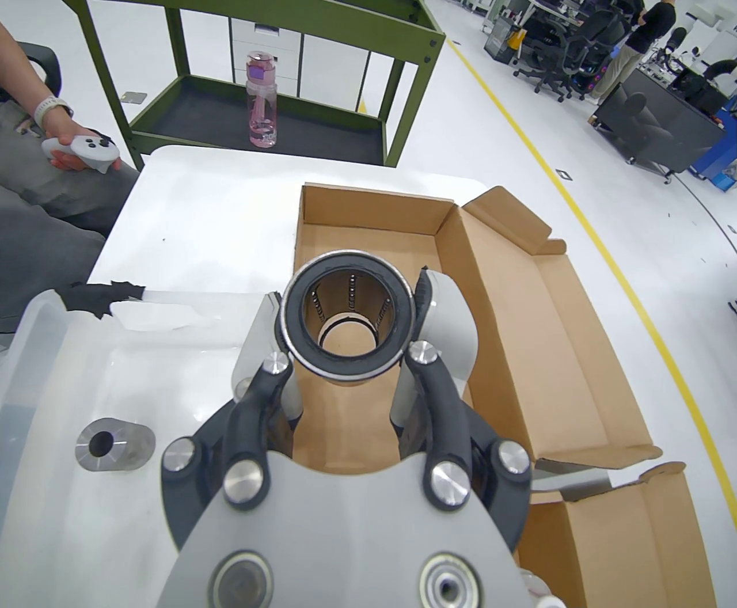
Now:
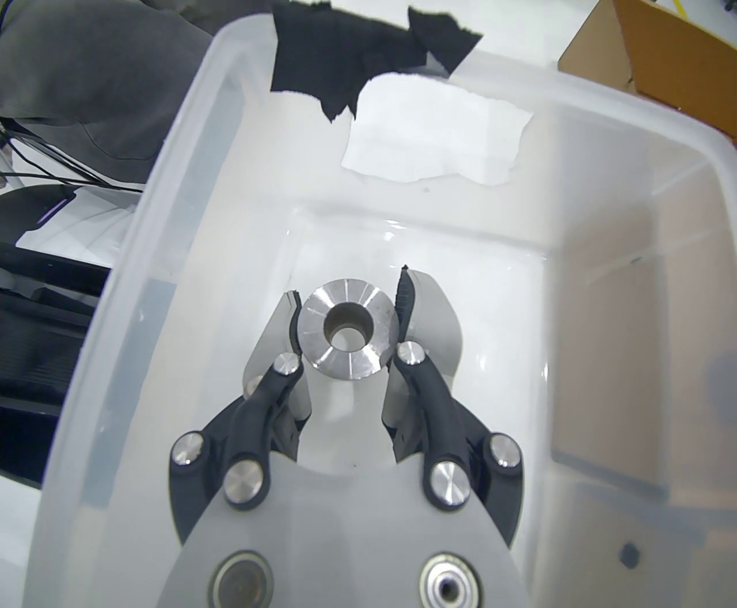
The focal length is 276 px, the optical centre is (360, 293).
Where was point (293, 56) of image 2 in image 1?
[71, 301]
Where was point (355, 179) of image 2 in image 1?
[138, 333]
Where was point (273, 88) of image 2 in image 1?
[68, 310]
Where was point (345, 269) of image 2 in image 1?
[144, 385]
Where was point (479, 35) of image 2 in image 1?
[143, 287]
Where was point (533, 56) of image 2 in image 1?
[288, 219]
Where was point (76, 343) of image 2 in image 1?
out of view
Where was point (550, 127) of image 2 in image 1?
[202, 307]
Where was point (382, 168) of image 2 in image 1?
[147, 328]
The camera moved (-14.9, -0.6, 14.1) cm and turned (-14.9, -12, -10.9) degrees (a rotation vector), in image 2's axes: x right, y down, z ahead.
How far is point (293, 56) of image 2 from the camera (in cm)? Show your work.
In image 1: (71, 301)
Lens distortion: too large to triangulate
Estimated depth ≈ 9.3 cm
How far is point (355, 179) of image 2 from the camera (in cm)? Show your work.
In image 1: (138, 333)
Lens distortion: small
With the camera's turn undone = (138, 333) rotated by (14.9, 12, 10.9) degrees = (221, 228)
Shift in x = 221 − 355 = -134 px
Pixels from centre = 221 − 360 = -139 px
Depth = (focal length × move right − pixels from centre × move ahead) ÷ shift = (276 × (-14.9) − (-139) × 14.1) ÷ (-134) = (-4112.4 − (-1959.9)) ÷ (-134) = -2152.5 ÷ (-134) = 16.1 cm
